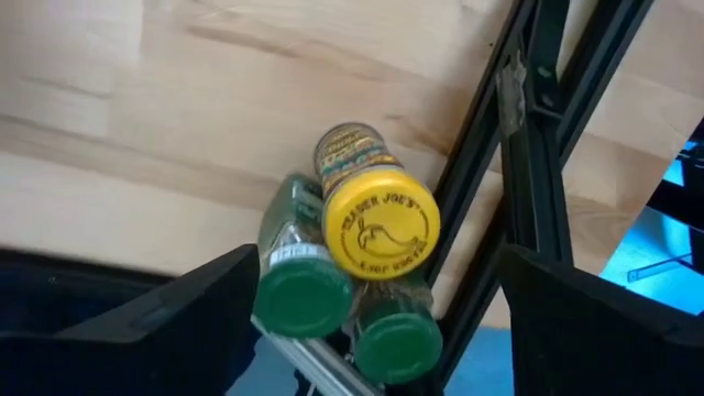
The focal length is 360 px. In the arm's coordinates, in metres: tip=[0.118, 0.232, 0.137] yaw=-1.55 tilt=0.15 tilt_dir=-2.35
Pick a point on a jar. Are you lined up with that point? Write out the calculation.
Jar: at (380, 210)
Going straight down, the gripper lands at: (368, 201)
Error right in the picture ≈ 0.005 m
Error up in the picture ≈ -0.003 m
Picture right, in the arm's axes = (cos(yaw), sin(yaw)) = (cos(-1.55), sin(-1.55)) = (0.021, -1.000)
Picture up, in the arm's axes = (-sin(yaw), cos(yaw)) = (1.000, 0.021)
Move = error right × picture right + error up × picture up = 0.005 × (0.021, -1.000) + (-0.003) × (1.000, 0.021) = (-0.003, -0.005) m
Target = tip + move = (0.118, 0.232) + (-0.003, -0.005) = (0.115, 0.227) m
Distance to move = √((-0.003)² + (-0.005)²) = 0.006 m
Lined up (within 0.02 m)? 0.006 < 0.02, so yes
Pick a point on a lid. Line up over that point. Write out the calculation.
Lid: at (306, 292)
Going straight down, the gripper lands at: (368, 201)
Error right in the picture ≈ -0.027 m
Error up in the picture ≈ -0.043 m
Picture right, in the arm's axes = (cos(yaw), sin(yaw)) = (cos(-1.55), sin(-1.55)) = (0.021, -1.000)
Picture up, in the arm's axes = (-sin(yaw), cos(yaw)) = (1.000, 0.021)
Move = error right × picture right + error up × picture up = -0.027 × (0.021, -1.000) + (-0.043) × (1.000, 0.021) = (-0.044, 0.026) m
Target = tip + move = (0.118, 0.232) + (-0.044, 0.026) = (0.074, 0.258) m
Distance to move = √((-0.044)² + 0.026²) = 0.051 m
Lined up before the move (within 0.02 m)? 0.051 ≥ 0.02, so no
